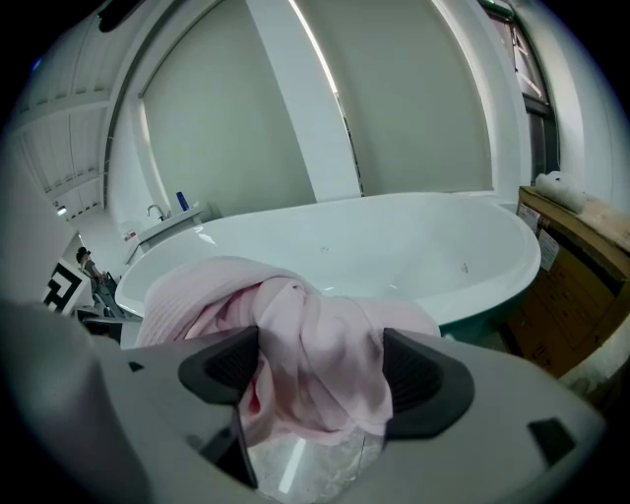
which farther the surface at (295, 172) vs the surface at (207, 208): surface at (207, 208)
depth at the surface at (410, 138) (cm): 54.1
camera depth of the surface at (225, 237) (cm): 76.8
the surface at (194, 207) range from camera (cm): 82.9
